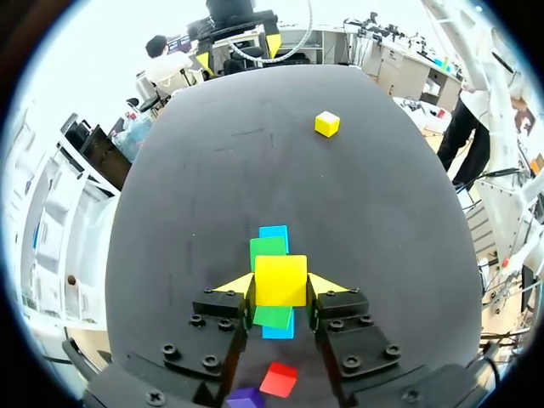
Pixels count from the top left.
Q: Depth estimate for the surface at column 150, row 94, please. Answer in centimetres.
A: Depth: 170.7 cm.
Q: Which of the surface at column 253, row 129 and the surface at column 344, row 332 is at the front, depth-wise?
A: I'd say the surface at column 344, row 332.
Q: camera to the surface at column 189, row 219 distance pls
Answer in centimetres.
A: It's about 23.7 cm away.
Q: I'd like the distance from the camera to the surface at column 379, row 346. Answer in centimetres.
A: 4.3 cm or so.
Q: I want to know how far the surface at column 240, row 109 is from the camera. Answer in centimetres.
A: Its depth is about 35.2 cm.
Q: What's the camera depth reading for the surface at column 399, row 235 in centimetres?
A: 20.0 cm, roughly.
